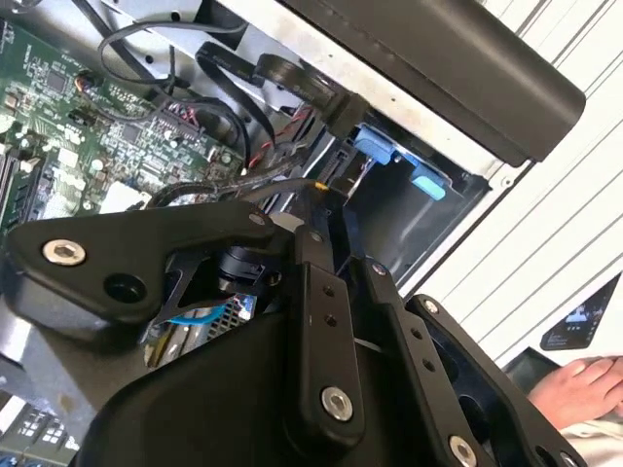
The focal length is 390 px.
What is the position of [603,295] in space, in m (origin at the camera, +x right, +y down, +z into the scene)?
(0.402, 0.087, 0.523)

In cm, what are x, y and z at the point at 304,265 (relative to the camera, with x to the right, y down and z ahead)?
(-0.2, 0.9, 10.5)

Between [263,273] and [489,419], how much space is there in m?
0.07

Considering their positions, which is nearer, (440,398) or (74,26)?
(440,398)

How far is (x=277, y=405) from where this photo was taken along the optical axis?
7.1cm

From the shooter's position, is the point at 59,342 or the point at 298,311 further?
the point at 298,311

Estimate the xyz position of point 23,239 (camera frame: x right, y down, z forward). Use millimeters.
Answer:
(-51, 1, 68)

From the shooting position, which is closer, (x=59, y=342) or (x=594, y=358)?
(x=59, y=342)

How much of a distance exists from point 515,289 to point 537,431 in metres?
0.35

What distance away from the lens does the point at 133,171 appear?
31.0 centimetres

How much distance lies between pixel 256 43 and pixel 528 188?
0.887 feet

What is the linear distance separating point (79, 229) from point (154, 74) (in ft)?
0.82

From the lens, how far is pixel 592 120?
1.010ft

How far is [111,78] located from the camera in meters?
0.28

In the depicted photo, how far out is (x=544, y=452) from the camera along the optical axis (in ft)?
0.27

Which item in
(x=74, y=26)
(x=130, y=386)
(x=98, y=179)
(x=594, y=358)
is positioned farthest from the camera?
(x=594, y=358)

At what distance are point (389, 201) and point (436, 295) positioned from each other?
0.617 feet

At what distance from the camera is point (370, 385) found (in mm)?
85

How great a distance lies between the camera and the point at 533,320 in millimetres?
420

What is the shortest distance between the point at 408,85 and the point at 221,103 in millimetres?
180

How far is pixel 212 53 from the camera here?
161 millimetres

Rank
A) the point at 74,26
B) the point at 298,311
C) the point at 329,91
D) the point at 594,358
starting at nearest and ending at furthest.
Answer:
the point at 298,311
the point at 329,91
the point at 74,26
the point at 594,358

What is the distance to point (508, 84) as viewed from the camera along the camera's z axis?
0.462 feet
